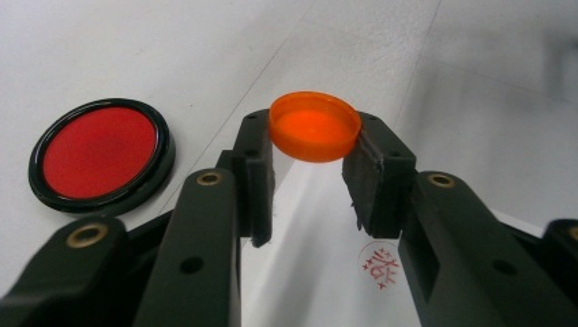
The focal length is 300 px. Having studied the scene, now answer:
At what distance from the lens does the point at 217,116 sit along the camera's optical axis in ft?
0.579

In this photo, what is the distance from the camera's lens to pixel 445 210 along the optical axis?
6.6 cm

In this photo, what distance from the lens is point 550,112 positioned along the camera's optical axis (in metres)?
0.182

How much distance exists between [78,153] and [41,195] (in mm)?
25

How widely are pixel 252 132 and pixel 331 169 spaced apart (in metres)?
0.075

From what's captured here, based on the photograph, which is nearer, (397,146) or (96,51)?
(397,146)

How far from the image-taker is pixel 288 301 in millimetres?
125

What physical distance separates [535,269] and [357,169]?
5.2 cm

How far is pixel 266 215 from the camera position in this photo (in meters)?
0.083

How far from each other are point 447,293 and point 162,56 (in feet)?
0.693

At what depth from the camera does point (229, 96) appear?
185 millimetres

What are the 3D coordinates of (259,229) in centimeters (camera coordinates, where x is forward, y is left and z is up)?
(8.4, 0.8, -1.9)

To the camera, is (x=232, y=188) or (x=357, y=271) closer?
(x=232, y=188)

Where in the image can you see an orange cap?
(314, 126)

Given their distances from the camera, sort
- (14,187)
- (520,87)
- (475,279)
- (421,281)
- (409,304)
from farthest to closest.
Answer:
(520,87)
(14,187)
(409,304)
(421,281)
(475,279)

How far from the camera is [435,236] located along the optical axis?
63 mm

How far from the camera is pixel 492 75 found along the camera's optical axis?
0.198 m

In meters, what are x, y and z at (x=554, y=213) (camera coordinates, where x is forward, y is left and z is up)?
(0.148, -0.134, -0.025)
